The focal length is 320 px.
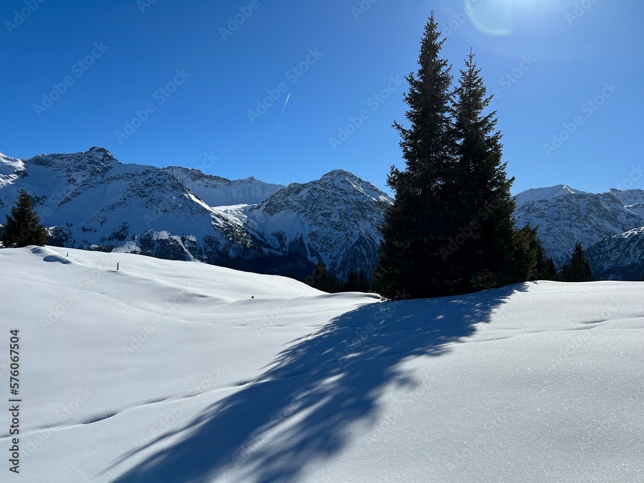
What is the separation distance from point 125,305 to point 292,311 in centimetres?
585

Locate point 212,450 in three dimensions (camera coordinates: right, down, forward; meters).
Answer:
(-1.22, 2.32, 3.57)

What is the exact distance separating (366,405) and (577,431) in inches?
73.9

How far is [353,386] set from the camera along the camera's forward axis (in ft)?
13.8

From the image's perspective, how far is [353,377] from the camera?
4.54 meters

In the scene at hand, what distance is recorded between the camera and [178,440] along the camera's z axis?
405 centimetres

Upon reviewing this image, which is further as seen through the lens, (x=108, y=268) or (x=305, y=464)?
(x=108, y=268)

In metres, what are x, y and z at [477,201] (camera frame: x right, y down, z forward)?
(6.37, -1.65, 13.17)

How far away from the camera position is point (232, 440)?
143 inches

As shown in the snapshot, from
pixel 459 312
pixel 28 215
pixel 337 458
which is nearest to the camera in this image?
pixel 337 458

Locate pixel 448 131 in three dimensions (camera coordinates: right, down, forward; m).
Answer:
(5.68, -4.93, 14.45)

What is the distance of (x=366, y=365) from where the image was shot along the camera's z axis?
4.96 meters

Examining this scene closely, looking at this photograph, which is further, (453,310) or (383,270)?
(383,270)

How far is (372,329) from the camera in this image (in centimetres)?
775

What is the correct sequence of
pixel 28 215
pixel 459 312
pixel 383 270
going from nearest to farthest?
pixel 459 312 → pixel 383 270 → pixel 28 215

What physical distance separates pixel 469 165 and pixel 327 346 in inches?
434

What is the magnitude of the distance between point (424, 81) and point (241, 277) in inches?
620

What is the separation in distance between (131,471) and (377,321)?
6.14 metres

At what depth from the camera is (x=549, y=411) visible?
2.85 m

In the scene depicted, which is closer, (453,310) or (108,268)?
(453,310)

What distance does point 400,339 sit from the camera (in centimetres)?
639

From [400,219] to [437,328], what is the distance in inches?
301

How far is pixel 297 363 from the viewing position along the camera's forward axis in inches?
235
